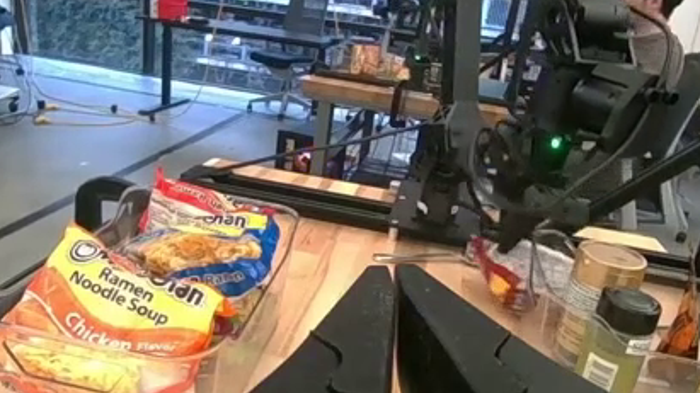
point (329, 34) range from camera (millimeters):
3909
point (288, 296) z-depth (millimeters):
583
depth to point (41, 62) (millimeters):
4717
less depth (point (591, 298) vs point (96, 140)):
point (591, 298)
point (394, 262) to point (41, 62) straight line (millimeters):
5015
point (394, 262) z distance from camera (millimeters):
693
